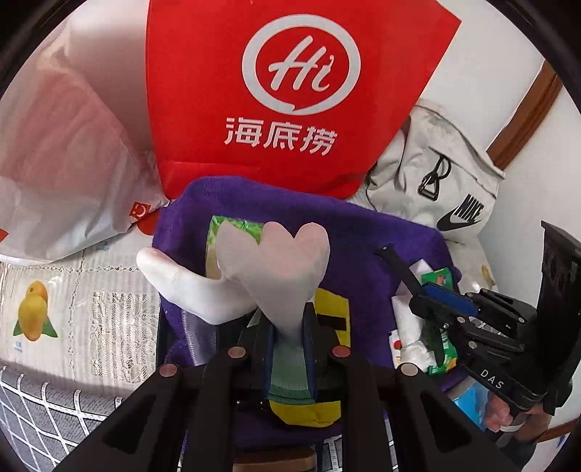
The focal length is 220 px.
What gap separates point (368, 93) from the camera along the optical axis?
5.43 inches

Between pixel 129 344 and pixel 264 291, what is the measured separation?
143 mm

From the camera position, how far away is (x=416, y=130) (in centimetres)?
20.8

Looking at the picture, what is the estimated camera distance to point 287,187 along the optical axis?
0.228m

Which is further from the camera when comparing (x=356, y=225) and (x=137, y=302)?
(x=356, y=225)

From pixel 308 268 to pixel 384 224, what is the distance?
184 millimetres

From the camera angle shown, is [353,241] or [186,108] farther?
[353,241]

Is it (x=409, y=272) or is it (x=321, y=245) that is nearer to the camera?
(x=321, y=245)

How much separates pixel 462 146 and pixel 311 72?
23.7cm

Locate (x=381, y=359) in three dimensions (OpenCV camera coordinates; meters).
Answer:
(0.094, 0.105, 0.187)

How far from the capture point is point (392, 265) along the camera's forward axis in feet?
0.603

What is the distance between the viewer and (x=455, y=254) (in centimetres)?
32.6

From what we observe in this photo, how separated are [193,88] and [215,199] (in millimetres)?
103

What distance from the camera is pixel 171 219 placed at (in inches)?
6.67

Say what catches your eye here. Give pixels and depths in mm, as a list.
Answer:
- white glove [276,261]: 94 mm

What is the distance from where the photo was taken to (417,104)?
192 mm

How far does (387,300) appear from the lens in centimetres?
22.2

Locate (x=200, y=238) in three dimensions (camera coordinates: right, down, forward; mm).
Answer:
(-72, -12, 178)
